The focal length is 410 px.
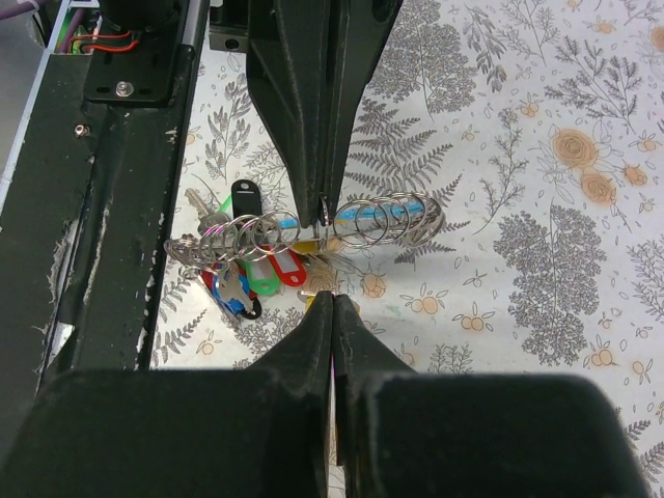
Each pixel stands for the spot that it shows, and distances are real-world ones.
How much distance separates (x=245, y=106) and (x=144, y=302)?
0.598 feet

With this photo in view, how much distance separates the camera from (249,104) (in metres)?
0.349

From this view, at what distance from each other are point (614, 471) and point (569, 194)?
0.356 meters

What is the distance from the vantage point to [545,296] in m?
0.303

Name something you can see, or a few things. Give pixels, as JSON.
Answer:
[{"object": "keyring", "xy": [325, 226]}]

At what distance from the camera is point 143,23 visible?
0.349 metres

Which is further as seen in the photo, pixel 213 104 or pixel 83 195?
pixel 213 104

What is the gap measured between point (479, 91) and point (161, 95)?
278 millimetres

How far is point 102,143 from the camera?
12.85 inches

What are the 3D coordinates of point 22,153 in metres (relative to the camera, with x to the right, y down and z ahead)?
(-0.249, -0.080, 0.319)

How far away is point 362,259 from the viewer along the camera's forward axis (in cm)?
30.6

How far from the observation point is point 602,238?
322 mm

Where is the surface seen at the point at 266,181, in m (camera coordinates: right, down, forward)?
(-0.056, -0.058, 0.325)

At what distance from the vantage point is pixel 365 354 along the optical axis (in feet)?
0.295

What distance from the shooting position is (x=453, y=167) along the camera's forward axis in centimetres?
33.8

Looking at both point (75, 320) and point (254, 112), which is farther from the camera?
point (254, 112)

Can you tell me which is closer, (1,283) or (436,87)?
(1,283)

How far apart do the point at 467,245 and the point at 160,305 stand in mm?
232
